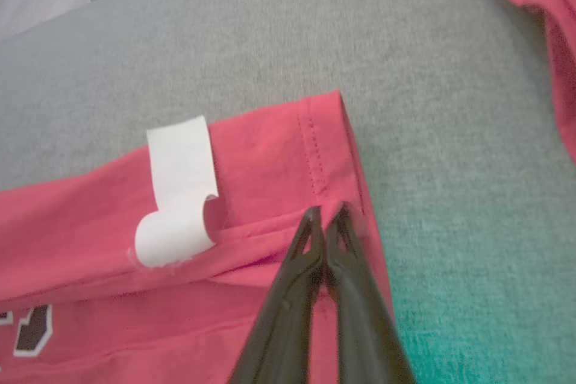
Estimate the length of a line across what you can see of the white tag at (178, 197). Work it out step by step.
Actual size ≈ 5.7 cm
Edge pixels: (172, 263), (186, 121)
Size in the image = √((186 − 172)² + (263 − 121)²) = 143 px
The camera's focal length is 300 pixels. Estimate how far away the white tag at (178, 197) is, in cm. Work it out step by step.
Depth = focal length × actual size / size in the image = 300 × 5.7 / 143 = 12.0 cm
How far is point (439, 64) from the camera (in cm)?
13.7
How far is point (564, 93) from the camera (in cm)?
10.8
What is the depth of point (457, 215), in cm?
11.2
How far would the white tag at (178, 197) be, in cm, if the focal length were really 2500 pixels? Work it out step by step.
Depth = focal length × actual size / size in the image = 2500 × 5.7 / 143 = 99.7 cm
